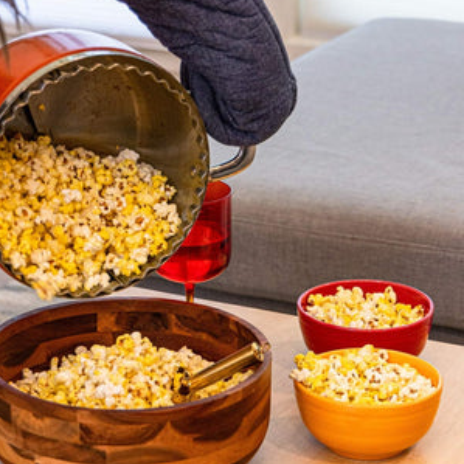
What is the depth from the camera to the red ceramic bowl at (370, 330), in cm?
245.1
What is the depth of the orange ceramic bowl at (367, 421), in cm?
230.0
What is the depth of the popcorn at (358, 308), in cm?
249.5
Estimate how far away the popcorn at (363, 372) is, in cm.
234.2
